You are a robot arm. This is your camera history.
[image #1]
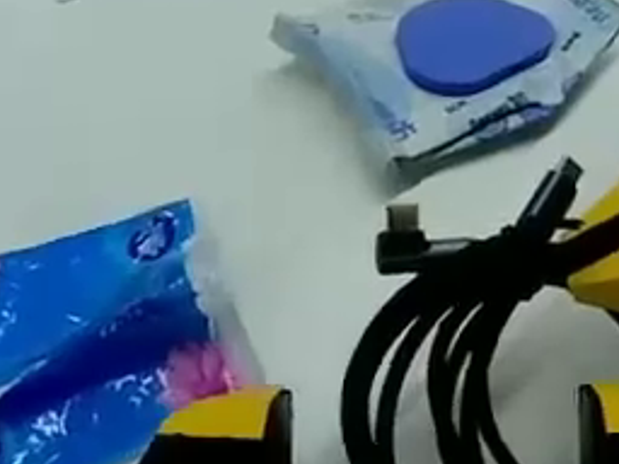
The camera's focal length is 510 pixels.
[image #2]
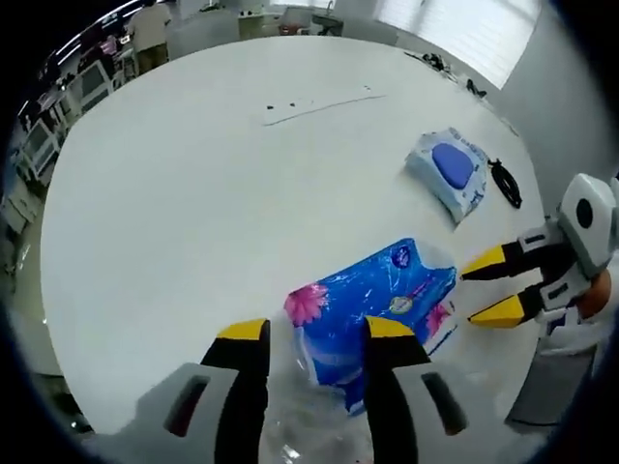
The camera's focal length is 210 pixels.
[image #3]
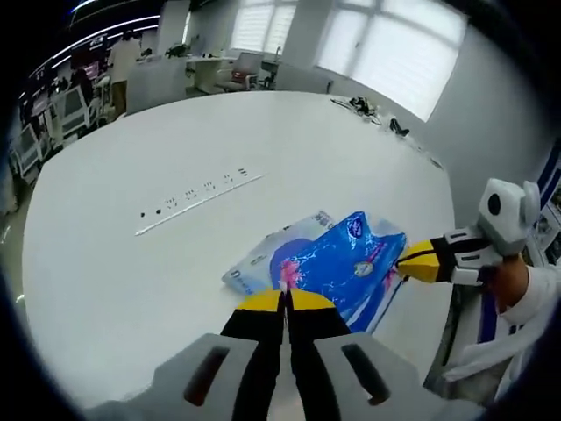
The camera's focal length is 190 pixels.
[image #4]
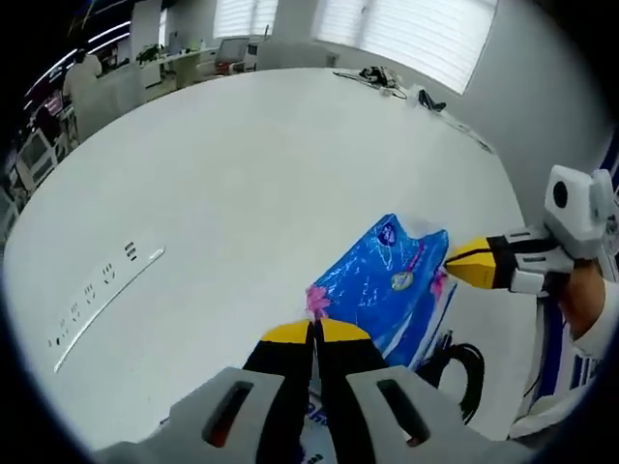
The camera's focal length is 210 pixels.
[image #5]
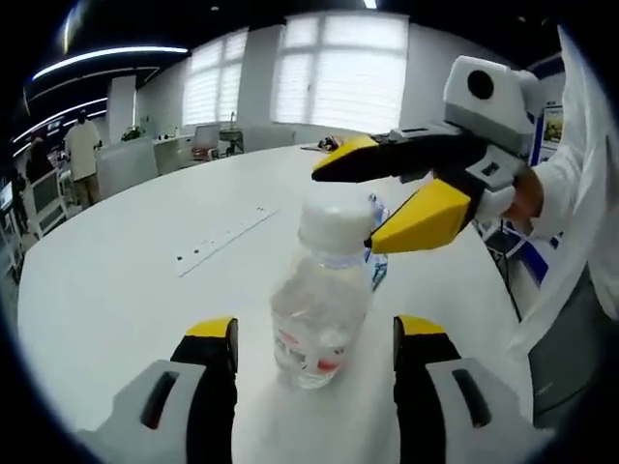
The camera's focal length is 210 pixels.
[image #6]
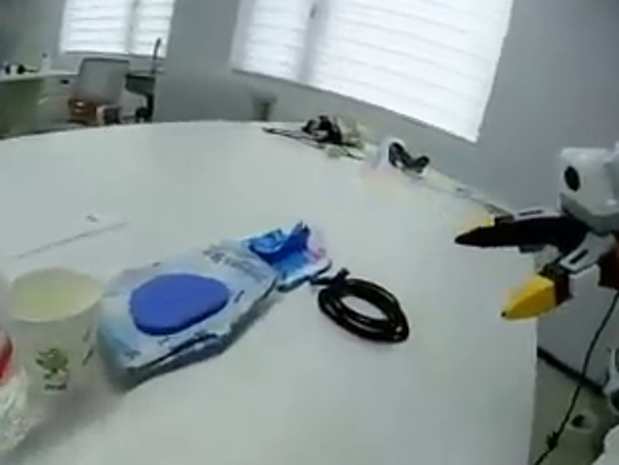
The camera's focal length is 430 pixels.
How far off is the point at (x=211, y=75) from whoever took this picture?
Roughly 115.4 inches.

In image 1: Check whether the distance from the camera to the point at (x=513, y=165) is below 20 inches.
yes

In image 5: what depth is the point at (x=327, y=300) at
About 3.5 inches from the camera.

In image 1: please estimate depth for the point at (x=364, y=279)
It's about 7.9 inches away.

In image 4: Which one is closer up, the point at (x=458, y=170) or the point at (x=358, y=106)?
The closer one is the point at (x=458, y=170).

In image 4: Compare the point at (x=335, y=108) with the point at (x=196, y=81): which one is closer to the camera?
The nearer one is the point at (x=335, y=108).

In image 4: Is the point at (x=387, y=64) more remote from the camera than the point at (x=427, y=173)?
yes

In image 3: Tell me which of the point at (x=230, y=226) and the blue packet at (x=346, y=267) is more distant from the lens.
I think the point at (x=230, y=226).

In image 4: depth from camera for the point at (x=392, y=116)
Approximately 21.4 inches.

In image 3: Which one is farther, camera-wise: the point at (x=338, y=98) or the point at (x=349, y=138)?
The point at (x=338, y=98), by depth.

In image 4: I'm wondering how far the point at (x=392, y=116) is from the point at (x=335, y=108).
Best guess: 8.4 inches.

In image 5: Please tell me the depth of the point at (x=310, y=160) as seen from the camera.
Roughly 42.0 inches.

